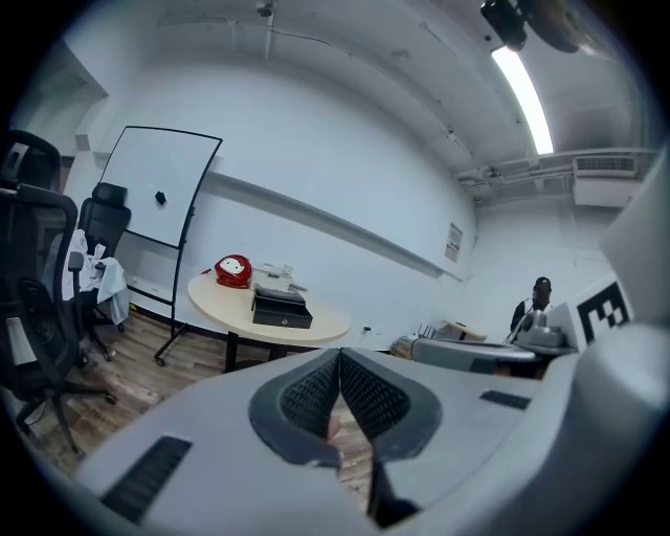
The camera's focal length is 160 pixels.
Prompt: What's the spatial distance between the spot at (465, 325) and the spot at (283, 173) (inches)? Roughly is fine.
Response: 137 in

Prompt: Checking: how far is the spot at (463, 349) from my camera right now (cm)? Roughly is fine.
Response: 9 cm

